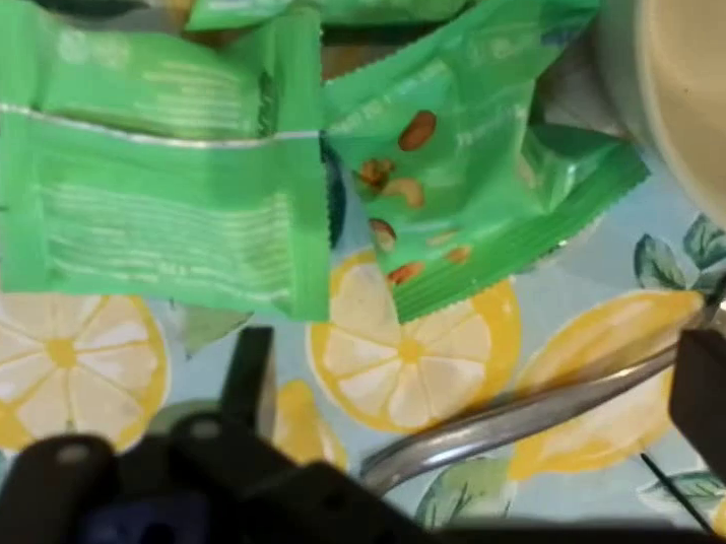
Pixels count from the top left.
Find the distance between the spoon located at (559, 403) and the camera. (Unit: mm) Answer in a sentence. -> Measured from the camera, the spoon located at (559, 403) is 278 millimeters away.
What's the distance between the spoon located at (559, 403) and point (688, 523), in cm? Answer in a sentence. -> The spoon located at (559, 403) and point (688, 523) sit about 9 centimeters from each other.
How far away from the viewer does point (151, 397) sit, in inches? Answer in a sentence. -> The z-distance from the camera to point (151, 397) is 10 inches.
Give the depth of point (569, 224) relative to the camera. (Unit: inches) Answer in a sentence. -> From the viewpoint of this photo, point (569, 224) is 9 inches away.
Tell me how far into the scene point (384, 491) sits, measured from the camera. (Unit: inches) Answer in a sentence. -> Along the camera's viewing axis, point (384, 491) is 11 inches out.
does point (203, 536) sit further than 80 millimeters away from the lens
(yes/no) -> yes
